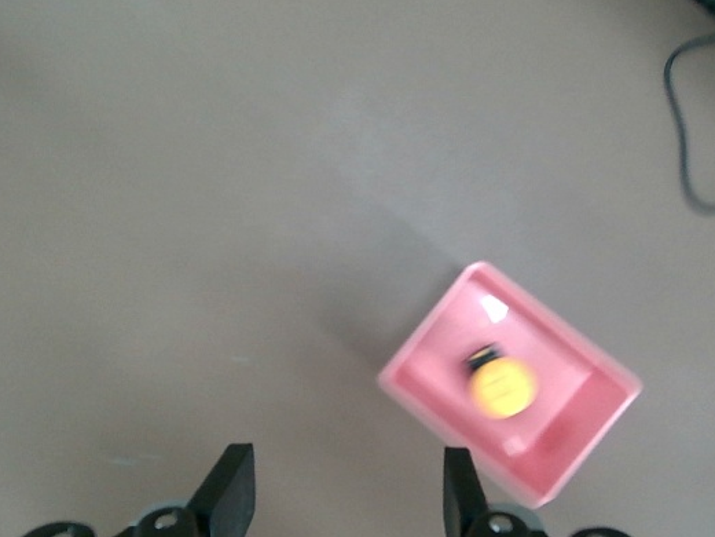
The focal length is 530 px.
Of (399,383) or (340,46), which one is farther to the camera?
(340,46)

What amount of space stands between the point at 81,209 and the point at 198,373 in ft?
0.564

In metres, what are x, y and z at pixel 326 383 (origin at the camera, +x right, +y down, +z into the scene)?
(-0.025, 0.096, 0.444)

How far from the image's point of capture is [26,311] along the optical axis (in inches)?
18.55

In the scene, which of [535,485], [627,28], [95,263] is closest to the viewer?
[535,485]

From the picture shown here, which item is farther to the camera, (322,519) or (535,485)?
(322,519)

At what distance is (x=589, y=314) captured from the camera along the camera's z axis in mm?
420

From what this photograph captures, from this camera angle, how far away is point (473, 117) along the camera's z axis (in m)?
0.431

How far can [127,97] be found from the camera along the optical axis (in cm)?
46.1

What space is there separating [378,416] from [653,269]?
0.833ft

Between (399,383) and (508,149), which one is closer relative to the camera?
(399,383)

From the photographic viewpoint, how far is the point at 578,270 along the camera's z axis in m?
0.421

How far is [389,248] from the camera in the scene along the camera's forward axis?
43.8 cm

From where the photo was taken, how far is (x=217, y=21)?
1.487 feet

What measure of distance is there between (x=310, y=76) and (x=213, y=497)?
38.4 centimetres

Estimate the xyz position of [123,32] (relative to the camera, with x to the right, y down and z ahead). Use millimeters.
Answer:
(-197, -199, 462)

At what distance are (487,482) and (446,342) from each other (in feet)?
0.399

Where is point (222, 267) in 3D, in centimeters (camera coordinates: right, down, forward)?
(-11.3, 0.0, 45.3)

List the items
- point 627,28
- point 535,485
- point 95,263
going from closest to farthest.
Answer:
point 535,485 → point 627,28 → point 95,263

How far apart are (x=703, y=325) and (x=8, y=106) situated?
23.96 inches

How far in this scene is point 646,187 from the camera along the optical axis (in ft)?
1.363

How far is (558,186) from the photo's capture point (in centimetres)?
42.3

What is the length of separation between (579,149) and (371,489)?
32.7 cm
